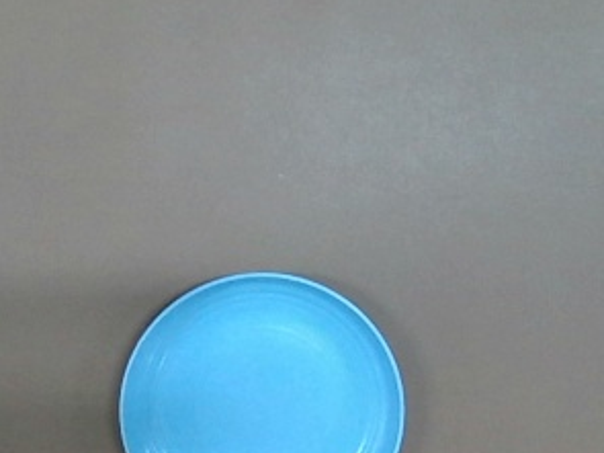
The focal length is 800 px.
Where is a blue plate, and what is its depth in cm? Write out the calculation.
Pixel: (263, 400)
Opposite edges: (121, 410), (402, 410)
Apparent span = 402 − 121 = 281 px
True span ≈ 19.7 cm
Depth = focal length × true span / apparent span = 800 × 19.7 / 281 = 56.1 cm
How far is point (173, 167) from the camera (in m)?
0.550
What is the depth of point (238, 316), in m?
0.561
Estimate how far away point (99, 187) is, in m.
0.553
